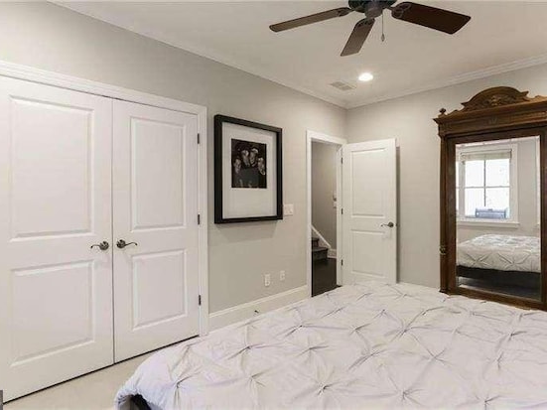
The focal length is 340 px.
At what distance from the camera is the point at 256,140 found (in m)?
3.59

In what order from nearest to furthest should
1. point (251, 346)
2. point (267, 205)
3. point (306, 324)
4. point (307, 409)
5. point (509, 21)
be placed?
point (307, 409)
point (251, 346)
point (306, 324)
point (509, 21)
point (267, 205)

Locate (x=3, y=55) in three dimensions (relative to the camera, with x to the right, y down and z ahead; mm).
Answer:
(-1699, -943, 2063)

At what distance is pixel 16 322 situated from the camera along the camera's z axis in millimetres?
2102

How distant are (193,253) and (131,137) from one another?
3.70 feet

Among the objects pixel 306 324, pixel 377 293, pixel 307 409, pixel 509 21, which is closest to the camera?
pixel 307 409

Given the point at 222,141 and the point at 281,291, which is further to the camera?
the point at 281,291

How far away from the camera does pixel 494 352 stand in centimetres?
139

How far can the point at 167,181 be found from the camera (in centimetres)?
285

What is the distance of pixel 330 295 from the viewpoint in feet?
7.25

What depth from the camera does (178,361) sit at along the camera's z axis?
1.30 m

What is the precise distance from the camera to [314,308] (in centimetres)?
192

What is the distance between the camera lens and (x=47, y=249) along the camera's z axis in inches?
87.5

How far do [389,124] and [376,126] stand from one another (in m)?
0.18

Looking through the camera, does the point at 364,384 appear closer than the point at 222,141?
Yes

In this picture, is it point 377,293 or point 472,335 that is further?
point 377,293

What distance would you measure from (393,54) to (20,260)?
11.5 feet

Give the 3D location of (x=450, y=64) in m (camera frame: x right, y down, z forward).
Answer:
(1.81, -1.45, 3.54)

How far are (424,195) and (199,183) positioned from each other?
276 cm

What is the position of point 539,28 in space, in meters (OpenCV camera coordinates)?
(2.16, -1.44, 2.84)

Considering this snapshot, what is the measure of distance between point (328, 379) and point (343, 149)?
3.87 meters

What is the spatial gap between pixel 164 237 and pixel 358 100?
10.8 feet

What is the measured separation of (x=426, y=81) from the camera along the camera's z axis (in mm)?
4033
